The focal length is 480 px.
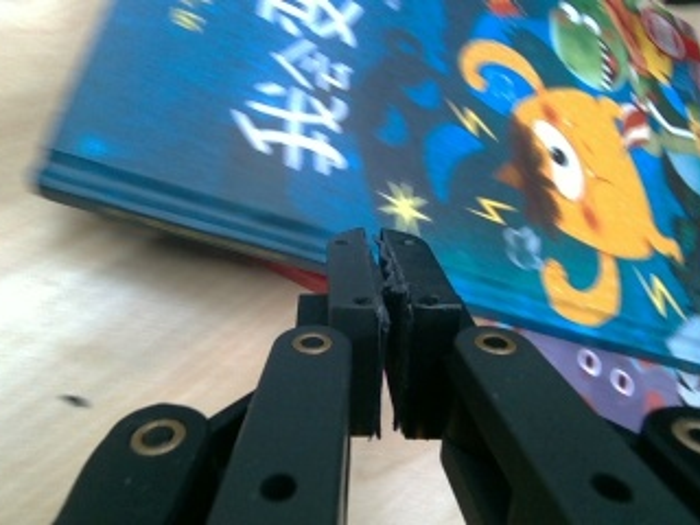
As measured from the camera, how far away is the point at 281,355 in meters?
0.070

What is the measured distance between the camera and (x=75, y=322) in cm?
12.8

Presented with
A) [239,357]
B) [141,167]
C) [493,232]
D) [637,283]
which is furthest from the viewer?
[637,283]

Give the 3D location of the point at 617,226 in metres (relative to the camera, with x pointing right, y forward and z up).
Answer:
(0.107, 0.196, 0.015)

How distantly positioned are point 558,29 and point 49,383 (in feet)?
0.837

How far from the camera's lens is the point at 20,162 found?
0.137 metres

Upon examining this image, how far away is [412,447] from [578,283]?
0.273 feet

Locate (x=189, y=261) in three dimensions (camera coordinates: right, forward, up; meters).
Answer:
(-0.051, 0.148, 0.000)

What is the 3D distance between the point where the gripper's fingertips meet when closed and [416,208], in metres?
0.050

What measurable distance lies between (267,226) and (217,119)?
0.116 feet

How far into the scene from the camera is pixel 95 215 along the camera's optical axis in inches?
5.52

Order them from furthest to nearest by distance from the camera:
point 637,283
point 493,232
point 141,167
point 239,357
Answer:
1. point 637,283
2. point 493,232
3. point 239,357
4. point 141,167

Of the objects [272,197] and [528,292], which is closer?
[272,197]

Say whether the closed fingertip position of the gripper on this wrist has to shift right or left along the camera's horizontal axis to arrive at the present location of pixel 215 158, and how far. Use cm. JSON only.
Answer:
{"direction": "left", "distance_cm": 4.2}

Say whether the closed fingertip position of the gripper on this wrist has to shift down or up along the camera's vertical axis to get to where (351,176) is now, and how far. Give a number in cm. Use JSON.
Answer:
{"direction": "up", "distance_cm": 2.9}

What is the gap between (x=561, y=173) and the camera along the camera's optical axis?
19.2 centimetres

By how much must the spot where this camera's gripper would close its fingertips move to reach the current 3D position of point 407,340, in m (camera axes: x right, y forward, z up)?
(0.005, -0.033, -0.011)

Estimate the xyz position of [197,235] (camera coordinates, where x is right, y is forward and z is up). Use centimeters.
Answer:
(-4.1, 12.5, 0.7)

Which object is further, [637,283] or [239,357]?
[637,283]

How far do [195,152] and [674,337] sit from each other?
18.6 centimetres

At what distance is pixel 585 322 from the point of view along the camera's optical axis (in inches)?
6.65

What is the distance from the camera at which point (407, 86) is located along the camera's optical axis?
174 millimetres

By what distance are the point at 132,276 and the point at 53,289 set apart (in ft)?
0.069

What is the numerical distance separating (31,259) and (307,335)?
10.0 cm

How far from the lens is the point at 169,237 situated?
0.148m

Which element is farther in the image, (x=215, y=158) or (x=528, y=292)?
(x=528, y=292)

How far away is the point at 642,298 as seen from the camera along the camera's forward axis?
0.613 ft
